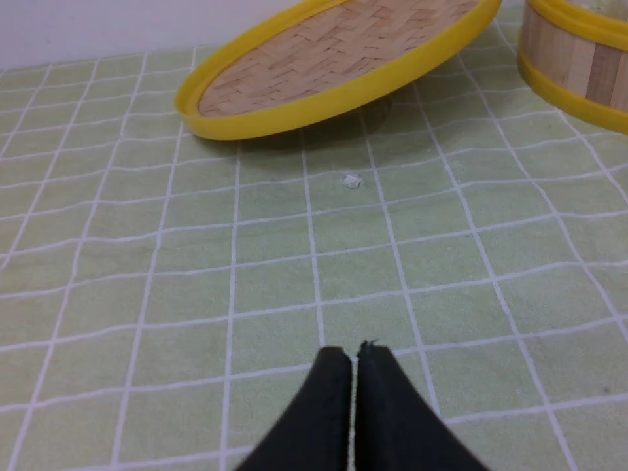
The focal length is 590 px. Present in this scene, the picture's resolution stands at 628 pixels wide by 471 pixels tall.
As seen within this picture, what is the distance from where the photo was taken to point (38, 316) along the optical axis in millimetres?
325

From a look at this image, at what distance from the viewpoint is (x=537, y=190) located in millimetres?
359

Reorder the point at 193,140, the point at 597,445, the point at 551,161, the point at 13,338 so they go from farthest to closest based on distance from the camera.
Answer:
the point at 193,140 > the point at 551,161 > the point at 13,338 > the point at 597,445

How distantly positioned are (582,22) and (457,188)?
13.9 centimetres

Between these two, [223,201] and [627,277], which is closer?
[627,277]

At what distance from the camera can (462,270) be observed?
1.038 feet

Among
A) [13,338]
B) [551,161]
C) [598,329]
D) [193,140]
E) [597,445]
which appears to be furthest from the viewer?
[193,140]

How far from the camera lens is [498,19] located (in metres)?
0.55

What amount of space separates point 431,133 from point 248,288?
0.605 ft

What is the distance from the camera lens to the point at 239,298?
1.046ft

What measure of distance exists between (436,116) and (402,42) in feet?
0.19

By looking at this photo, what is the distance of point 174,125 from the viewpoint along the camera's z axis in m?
0.46

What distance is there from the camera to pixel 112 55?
1.870 ft

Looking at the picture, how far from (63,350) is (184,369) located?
6.7 centimetres

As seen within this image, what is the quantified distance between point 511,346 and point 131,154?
0.30 metres

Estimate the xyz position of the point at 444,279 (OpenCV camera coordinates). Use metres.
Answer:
(0.070, 0.023, 0.313)

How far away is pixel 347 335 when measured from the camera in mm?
292

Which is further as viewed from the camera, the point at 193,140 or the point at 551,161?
the point at 193,140

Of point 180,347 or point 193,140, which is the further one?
point 193,140

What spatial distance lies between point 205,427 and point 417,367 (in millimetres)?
99

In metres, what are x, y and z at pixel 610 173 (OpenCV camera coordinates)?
(0.186, -0.039, 0.365)

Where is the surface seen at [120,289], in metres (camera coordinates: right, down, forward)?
(-0.107, 0.030, 0.334)

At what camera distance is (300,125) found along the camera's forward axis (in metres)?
0.36
